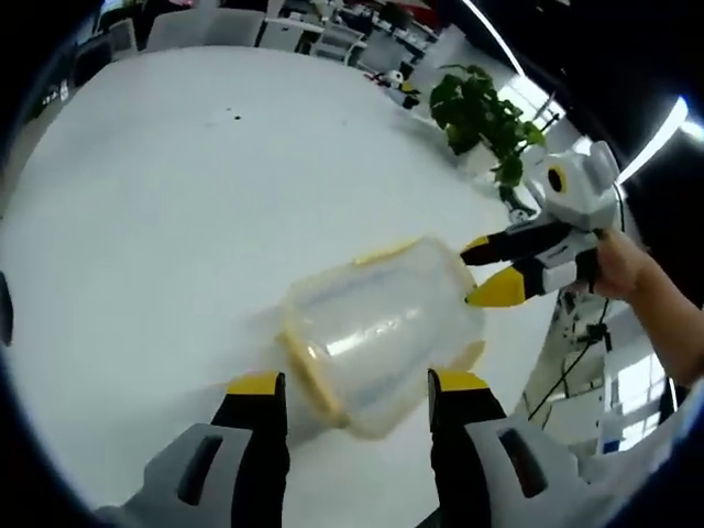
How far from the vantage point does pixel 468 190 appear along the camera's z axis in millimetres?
531

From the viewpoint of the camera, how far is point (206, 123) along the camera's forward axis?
239mm

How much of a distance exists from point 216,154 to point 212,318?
20.1 centimetres

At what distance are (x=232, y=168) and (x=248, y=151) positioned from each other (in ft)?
0.13

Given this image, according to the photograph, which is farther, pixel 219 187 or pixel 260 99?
pixel 260 99

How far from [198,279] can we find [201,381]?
0.08 m

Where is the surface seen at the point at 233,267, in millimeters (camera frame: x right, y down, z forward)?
(-109, 3, 184)

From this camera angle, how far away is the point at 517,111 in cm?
40.8

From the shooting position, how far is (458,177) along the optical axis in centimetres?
54.1

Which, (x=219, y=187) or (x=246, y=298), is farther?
(x=219, y=187)

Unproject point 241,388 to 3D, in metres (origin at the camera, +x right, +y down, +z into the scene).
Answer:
(-0.050, 0.053, 0.081)

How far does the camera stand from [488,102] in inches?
16.05

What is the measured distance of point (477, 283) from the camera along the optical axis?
13.86 inches

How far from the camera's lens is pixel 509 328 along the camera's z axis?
13.74 inches

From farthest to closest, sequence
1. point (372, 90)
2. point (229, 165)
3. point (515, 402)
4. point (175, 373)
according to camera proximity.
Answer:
point (372, 90) > point (515, 402) > point (229, 165) > point (175, 373)

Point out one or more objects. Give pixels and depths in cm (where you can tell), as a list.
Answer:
- white table (165, 198): 17.2 cm
- clear plastic container (380, 330)
- green potted plant (484, 116): 40.9 cm

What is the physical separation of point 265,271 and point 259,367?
0.09 meters

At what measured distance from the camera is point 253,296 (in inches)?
7.18
